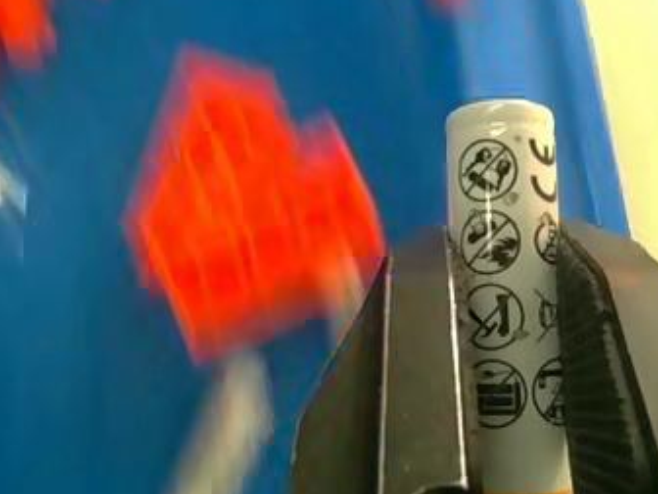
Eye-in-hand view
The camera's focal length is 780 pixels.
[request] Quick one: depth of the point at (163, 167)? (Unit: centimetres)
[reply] Around 22.1 centimetres.
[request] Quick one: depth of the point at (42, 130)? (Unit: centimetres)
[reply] Around 22.0 centimetres.
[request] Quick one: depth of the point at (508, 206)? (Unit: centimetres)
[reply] Around 9.5 centimetres.
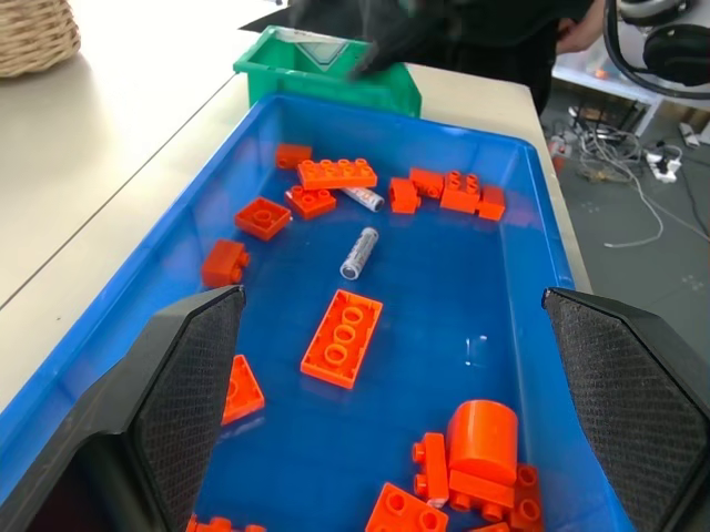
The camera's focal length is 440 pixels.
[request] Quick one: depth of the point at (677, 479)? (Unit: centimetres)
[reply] Around 6.1 centimetres.
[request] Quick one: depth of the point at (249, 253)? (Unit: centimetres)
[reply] Around 30.0 centimetres.
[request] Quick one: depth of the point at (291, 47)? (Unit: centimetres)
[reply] Around 45.4 centimetres.
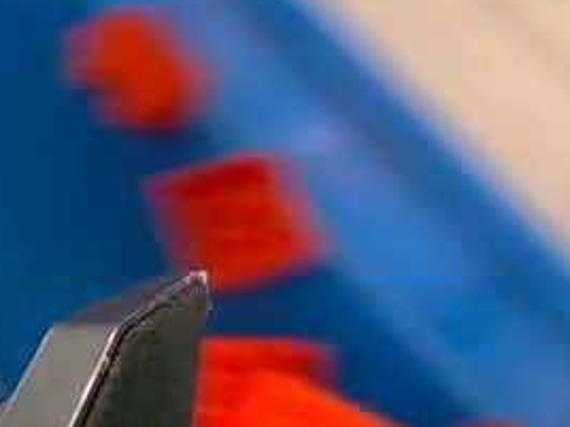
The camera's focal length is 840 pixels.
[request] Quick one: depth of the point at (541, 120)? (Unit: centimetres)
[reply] Around 25.3 centimetres.
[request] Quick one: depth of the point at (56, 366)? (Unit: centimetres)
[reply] Around 7.4 centimetres.
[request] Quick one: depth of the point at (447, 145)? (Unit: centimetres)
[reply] Around 23.9 centimetres.
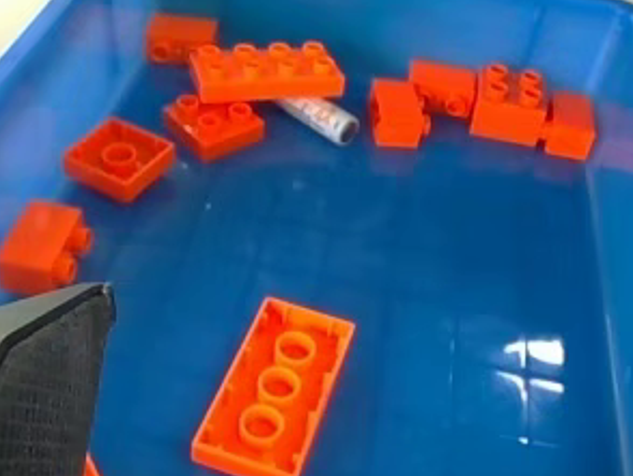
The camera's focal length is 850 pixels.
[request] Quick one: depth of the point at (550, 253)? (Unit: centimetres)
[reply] Around 31.7 centimetres.
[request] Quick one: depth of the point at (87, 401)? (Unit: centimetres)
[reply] Around 9.3 centimetres.
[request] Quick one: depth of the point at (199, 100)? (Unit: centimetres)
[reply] Around 33.9 centimetres.
